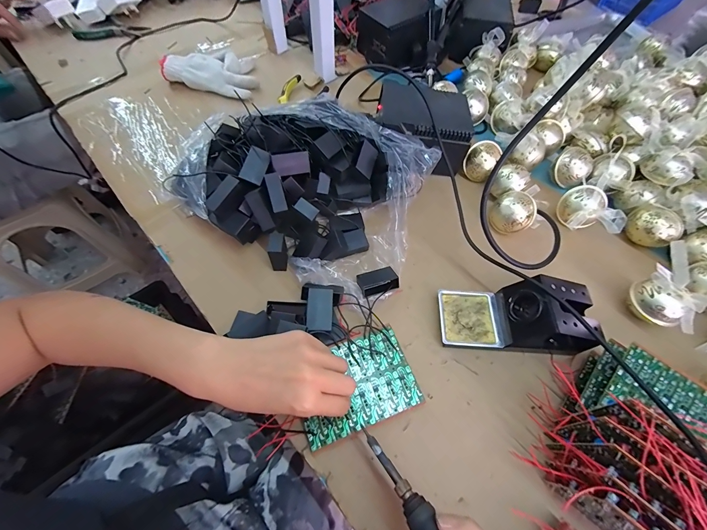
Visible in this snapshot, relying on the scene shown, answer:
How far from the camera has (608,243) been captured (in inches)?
16.81

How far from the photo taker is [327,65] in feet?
1.953

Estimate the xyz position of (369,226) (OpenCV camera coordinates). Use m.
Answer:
(0.024, -0.057, 0.454)

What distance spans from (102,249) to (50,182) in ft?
1.051

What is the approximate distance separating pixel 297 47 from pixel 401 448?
79.5cm

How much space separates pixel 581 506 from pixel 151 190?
63.8 cm

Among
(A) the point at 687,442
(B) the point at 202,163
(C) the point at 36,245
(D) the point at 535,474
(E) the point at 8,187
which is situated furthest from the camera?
(C) the point at 36,245

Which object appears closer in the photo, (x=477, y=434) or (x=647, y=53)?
(x=477, y=434)

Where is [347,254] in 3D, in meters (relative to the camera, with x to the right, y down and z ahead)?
(-0.009, -0.015, 0.419)

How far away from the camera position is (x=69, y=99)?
0.566 metres

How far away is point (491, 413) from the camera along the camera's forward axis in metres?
0.334

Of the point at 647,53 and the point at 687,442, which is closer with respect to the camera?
the point at 687,442

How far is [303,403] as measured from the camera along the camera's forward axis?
243 mm

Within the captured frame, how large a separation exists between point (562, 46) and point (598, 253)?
1.662 ft

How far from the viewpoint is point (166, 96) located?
593mm

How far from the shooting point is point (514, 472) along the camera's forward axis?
30.7 cm

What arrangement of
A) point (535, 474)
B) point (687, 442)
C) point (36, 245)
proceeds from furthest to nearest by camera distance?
point (36, 245)
point (535, 474)
point (687, 442)

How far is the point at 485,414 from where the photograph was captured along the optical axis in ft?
1.096

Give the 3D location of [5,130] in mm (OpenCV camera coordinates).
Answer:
(-774, -300, 676)

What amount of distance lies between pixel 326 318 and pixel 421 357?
125mm

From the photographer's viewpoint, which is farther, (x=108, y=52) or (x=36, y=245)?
(x=36, y=245)

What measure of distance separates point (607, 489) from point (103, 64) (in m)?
1.009

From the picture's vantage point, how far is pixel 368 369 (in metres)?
0.341
